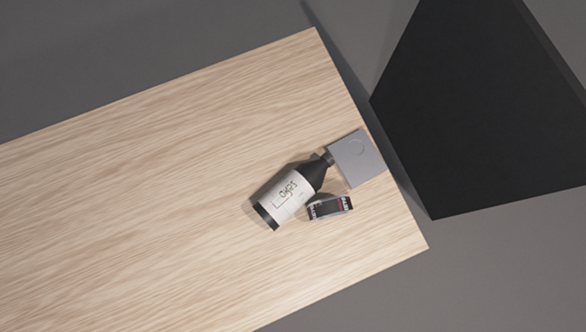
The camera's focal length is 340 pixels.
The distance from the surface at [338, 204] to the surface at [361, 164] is 127 mm.
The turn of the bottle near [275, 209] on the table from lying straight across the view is 43°.
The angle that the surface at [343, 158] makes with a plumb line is 90°.
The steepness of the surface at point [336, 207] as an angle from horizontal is 8°.
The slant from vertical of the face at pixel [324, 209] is 68°.
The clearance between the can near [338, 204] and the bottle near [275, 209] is 8 mm.
